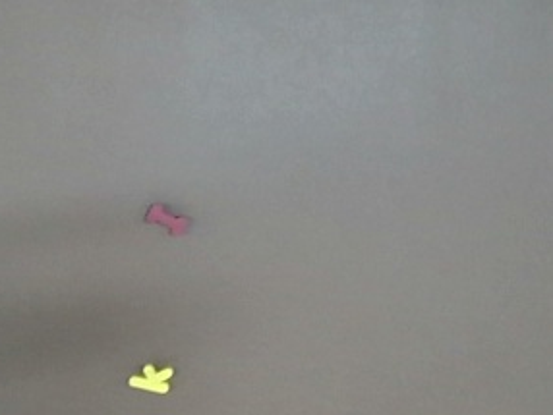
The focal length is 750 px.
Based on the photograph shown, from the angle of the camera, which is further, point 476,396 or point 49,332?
point 476,396

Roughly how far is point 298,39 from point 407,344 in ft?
0.904

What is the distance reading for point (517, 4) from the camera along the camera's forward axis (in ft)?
2.079

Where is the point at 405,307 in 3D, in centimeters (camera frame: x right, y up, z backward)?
(10.8, -8.5, -65.4)

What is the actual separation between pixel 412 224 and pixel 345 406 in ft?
0.547

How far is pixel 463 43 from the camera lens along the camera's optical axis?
63.3 centimetres

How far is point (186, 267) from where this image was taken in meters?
0.627

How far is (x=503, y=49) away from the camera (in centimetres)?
63.7

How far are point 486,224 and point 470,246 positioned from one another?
0.022 m

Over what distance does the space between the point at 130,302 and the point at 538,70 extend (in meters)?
0.394

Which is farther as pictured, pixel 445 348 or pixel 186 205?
pixel 445 348

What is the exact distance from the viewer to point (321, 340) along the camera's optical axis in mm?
649

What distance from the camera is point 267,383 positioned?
64.7cm

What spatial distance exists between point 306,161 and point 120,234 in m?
0.166

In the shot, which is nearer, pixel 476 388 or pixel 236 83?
pixel 236 83

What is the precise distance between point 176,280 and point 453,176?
0.249 metres

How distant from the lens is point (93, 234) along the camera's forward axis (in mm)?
614

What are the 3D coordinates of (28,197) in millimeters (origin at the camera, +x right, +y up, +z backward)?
(-205, 8, -604)

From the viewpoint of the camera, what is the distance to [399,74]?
63.0 centimetres

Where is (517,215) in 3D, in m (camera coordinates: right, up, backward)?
(0.203, -0.006, -0.656)

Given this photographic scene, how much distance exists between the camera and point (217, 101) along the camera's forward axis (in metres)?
0.614
